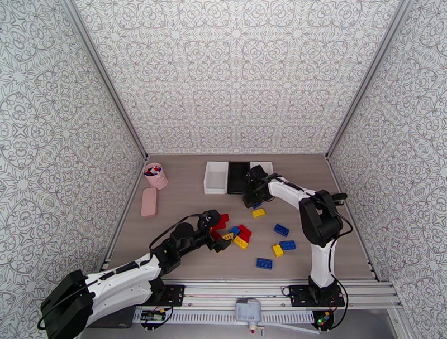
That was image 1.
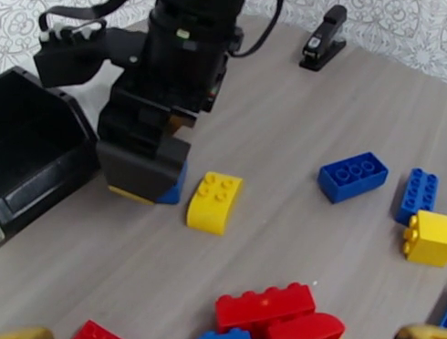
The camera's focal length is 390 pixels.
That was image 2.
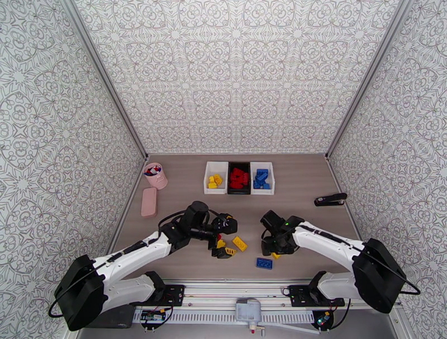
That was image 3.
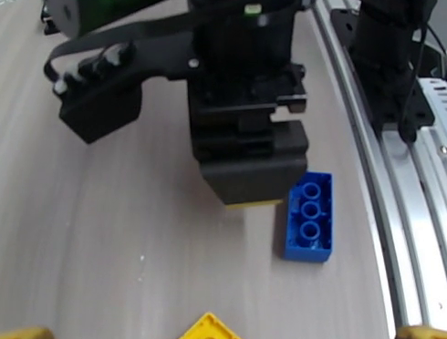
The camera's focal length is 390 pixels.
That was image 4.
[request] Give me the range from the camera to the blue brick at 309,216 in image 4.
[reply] 26 centimeters
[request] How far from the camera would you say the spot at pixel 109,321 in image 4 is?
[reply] 24 centimeters
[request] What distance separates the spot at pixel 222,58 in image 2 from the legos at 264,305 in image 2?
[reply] 17 centimeters
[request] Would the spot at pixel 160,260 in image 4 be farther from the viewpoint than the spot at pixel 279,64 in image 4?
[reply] yes
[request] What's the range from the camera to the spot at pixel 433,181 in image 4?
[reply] 29 centimeters
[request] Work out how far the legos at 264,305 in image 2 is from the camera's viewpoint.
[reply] 23 centimeters
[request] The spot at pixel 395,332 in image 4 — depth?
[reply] 23 centimeters
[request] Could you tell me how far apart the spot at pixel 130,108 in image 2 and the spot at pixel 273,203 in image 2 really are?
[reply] 16 centimeters
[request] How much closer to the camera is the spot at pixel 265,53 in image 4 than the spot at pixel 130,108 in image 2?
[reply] 6 centimeters
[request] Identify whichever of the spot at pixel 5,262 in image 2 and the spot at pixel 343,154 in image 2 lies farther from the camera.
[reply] the spot at pixel 343,154 in image 2
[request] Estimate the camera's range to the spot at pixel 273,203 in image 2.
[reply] 34 centimeters
